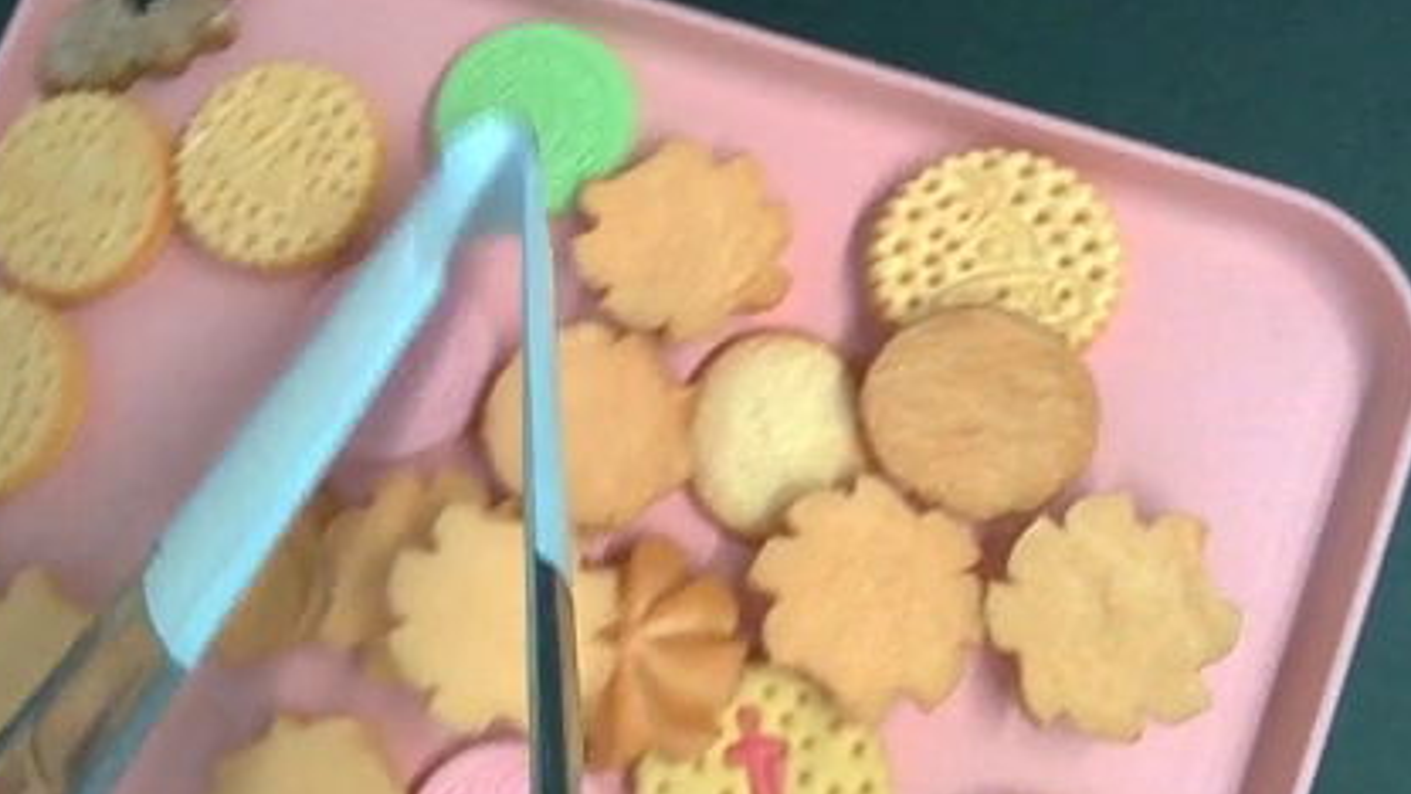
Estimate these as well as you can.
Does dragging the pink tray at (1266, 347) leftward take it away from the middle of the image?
no
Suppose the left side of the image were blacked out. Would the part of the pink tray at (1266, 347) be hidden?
no
